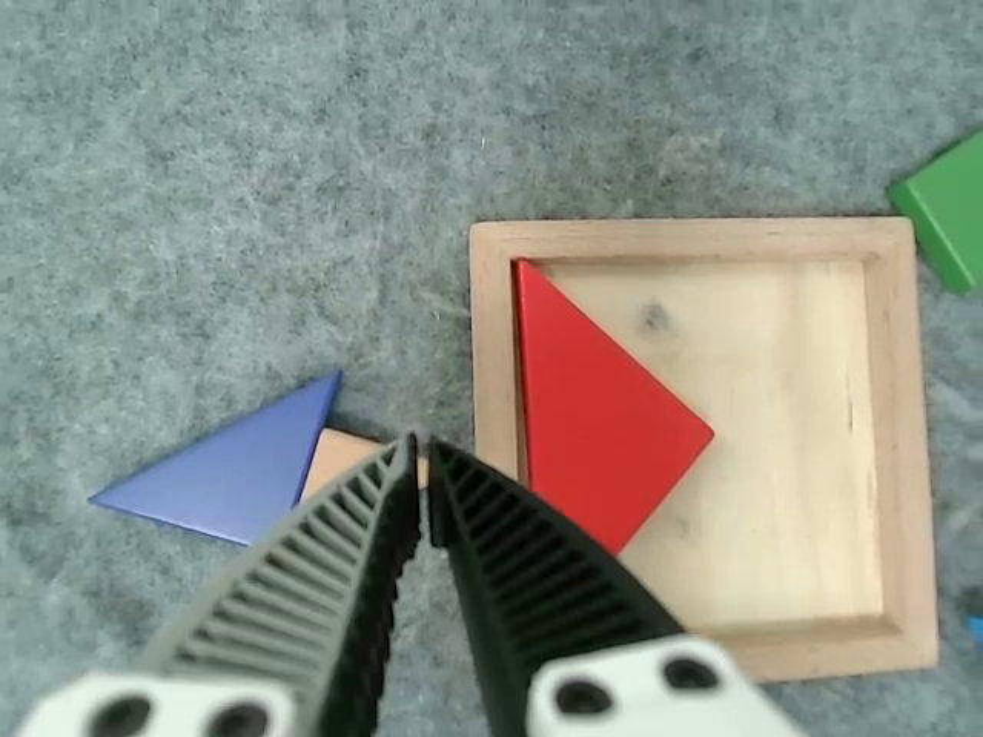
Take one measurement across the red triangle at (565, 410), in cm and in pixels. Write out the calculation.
Real size ≈ 3.2 cm
Edge pixels: (527, 453), (622, 349)
Size in pixels = √((622 − 527)² + (453 − 349)²) = 141 px
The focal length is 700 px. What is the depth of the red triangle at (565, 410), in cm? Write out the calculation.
Distance = focal length × real size / size in pixels = 700 × 3.2 / 141 = 15.9 cm
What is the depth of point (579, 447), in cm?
15.8
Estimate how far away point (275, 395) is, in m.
0.162
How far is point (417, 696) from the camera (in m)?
0.164
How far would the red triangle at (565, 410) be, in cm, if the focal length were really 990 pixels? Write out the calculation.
Distance = focal length × real size / size in pixels = 990 × 3.2 / 141 = 22.5 cm
